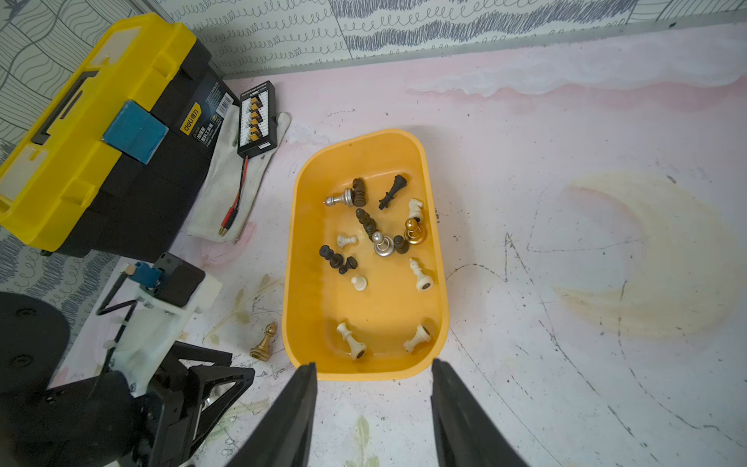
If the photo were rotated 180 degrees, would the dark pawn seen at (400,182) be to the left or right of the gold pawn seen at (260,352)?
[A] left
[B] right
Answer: [A] left
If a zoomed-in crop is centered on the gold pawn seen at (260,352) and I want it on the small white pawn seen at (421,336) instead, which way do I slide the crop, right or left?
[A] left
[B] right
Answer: [B] right
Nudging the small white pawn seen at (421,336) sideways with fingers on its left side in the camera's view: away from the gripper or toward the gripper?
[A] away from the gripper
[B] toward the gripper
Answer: [A] away from the gripper
